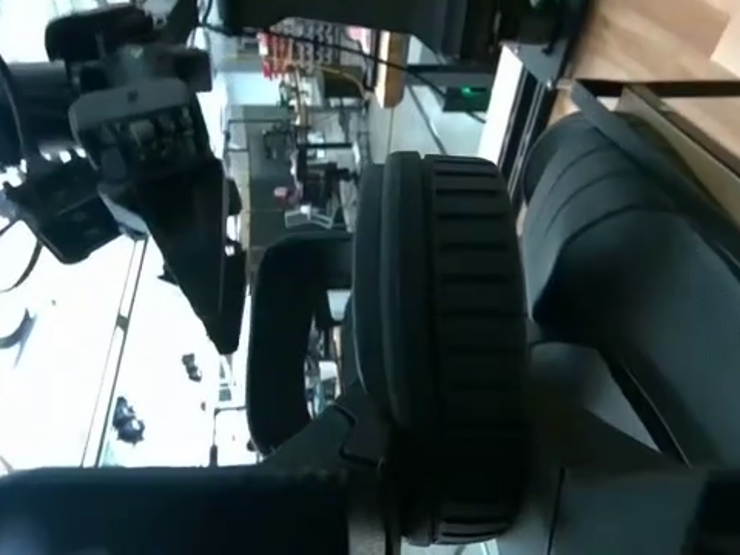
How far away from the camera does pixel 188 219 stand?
0.266 m

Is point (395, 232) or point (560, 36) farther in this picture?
point (560, 36)

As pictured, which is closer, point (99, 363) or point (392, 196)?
point (392, 196)

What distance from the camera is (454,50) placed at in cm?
54.6

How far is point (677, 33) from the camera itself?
1.379 ft

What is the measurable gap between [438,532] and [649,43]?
529 mm

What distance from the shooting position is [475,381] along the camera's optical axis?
0.228 feet

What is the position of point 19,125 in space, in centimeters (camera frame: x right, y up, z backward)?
(-17.6, 7.6, -26.1)

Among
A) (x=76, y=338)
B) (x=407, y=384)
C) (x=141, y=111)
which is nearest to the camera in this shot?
(x=407, y=384)

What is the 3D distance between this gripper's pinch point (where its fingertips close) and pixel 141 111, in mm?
196

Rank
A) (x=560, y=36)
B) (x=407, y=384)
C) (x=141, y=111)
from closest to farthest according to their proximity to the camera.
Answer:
1. (x=407, y=384)
2. (x=141, y=111)
3. (x=560, y=36)

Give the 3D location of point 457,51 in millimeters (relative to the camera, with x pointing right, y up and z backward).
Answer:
(97, 250, -547)

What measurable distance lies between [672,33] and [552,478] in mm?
506

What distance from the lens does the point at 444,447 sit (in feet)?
0.225

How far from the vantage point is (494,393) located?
69 mm

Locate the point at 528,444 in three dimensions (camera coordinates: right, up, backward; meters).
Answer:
(0.022, -0.023, -0.067)

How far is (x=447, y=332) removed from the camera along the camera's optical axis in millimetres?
71

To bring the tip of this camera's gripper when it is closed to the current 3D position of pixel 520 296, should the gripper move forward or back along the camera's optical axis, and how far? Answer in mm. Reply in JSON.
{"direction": "back", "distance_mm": 35}

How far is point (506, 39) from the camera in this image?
0.563 meters

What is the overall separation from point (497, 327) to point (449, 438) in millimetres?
17

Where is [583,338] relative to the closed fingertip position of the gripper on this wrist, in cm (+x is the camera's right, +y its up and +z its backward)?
(11.3, -1.7, -18.7)

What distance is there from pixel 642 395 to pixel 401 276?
233 mm

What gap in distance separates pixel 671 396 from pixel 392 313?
0.714 feet

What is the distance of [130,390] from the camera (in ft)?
13.319

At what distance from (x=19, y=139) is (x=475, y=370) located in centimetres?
29.1

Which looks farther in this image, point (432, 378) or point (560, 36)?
point (560, 36)

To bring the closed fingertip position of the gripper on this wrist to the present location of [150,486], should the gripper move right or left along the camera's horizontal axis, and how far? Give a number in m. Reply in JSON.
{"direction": "left", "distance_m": 0.033}
